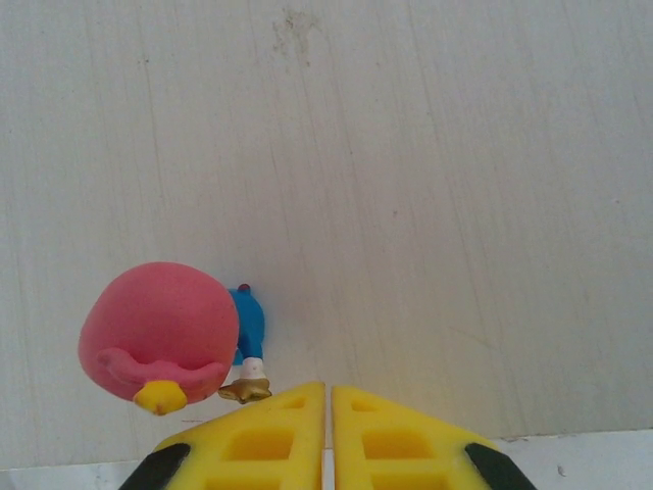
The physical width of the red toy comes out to 3 cm.
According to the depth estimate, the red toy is 7 cm from the camera.
